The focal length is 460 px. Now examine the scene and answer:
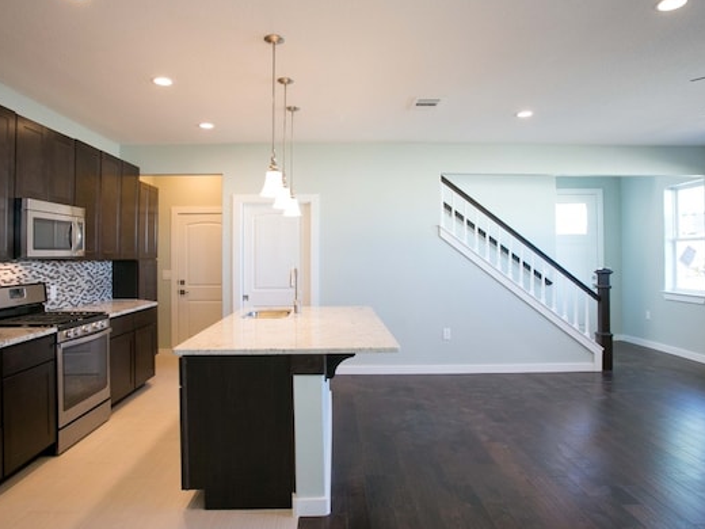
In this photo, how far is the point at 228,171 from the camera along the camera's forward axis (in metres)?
5.08

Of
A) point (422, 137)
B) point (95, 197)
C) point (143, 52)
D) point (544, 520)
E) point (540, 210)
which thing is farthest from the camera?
point (540, 210)

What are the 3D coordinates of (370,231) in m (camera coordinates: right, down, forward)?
(0.20, -0.37, 5.08)

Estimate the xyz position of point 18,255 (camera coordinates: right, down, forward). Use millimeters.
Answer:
(-2231, -61, 3073)

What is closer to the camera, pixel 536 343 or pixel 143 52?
pixel 143 52

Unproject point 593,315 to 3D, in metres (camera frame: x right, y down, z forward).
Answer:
(3.14, 0.66, 6.05)

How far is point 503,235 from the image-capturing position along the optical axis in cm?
615

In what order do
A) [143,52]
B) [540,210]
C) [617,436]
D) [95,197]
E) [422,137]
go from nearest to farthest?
[143,52]
[617,436]
[95,197]
[422,137]
[540,210]

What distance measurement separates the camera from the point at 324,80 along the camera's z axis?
128 inches

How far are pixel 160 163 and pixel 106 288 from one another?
4.81ft

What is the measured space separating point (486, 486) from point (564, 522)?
18.0 inches

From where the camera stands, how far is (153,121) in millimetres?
4197

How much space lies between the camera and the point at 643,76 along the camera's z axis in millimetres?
3195

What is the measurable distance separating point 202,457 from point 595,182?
6.70m

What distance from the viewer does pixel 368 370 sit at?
5106 millimetres

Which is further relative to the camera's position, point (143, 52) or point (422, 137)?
point (422, 137)

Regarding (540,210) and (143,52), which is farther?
(540,210)

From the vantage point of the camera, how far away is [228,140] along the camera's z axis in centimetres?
492

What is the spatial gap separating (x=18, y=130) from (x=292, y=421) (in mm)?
2640

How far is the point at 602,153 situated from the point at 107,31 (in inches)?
196

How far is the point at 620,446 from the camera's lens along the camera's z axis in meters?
3.18

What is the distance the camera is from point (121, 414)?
3844mm

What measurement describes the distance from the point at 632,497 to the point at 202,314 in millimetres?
5011
